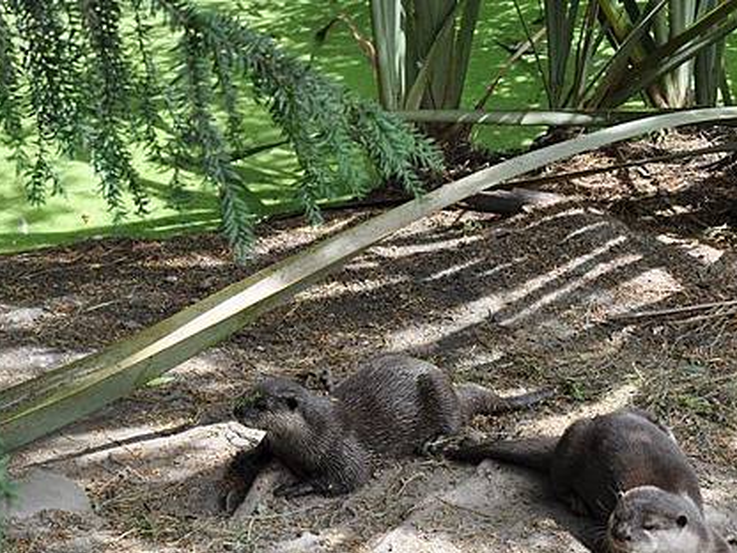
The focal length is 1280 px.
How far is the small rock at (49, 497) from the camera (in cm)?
352.7
